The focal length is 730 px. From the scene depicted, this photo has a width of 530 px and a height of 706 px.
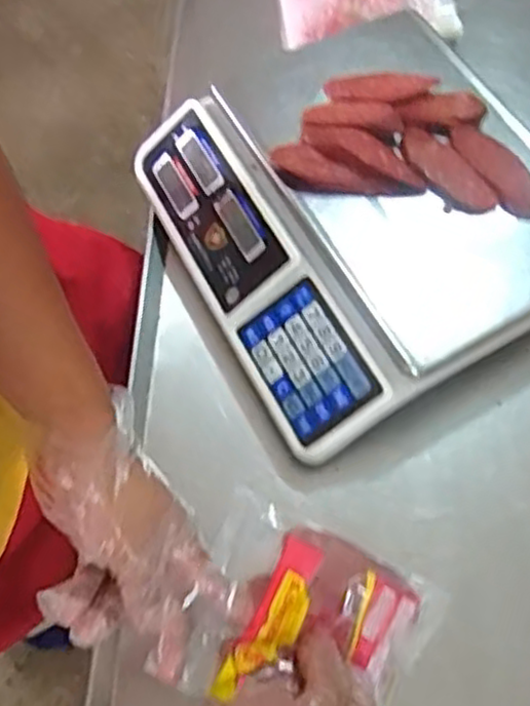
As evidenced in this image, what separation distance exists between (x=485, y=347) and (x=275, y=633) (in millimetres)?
253

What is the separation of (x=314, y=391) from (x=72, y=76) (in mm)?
1441

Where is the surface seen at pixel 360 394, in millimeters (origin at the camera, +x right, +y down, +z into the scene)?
(73, 29, 567)

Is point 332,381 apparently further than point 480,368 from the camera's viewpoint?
No

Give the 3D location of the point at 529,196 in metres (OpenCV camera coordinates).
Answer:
(0.221, -0.131, 0.592)

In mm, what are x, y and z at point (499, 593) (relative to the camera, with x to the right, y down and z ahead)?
(178, 178, 588)

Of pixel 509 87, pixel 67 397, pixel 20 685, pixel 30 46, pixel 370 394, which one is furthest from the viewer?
pixel 30 46

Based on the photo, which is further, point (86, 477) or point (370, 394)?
point (370, 394)

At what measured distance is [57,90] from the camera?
1688 mm

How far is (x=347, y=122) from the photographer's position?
609 mm

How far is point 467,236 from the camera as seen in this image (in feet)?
1.96

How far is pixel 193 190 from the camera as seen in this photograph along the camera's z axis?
25.17 inches

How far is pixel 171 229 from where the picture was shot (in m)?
0.66

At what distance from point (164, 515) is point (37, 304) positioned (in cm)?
16.8

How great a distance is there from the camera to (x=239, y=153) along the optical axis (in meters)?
0.63

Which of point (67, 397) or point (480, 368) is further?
point (480, 368)

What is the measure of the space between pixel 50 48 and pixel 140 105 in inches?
11.67

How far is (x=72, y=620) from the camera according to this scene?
0.52 m

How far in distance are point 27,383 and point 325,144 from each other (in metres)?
0.31

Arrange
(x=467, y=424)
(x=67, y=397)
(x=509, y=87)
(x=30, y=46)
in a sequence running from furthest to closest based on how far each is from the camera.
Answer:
(x=30, y=46) > (x=509, y=87) > (x=467, y=424) > (x=67, y=397)

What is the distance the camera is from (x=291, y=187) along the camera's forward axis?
0.61 meters

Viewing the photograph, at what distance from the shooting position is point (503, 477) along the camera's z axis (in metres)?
0.63

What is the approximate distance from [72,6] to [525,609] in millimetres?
1780
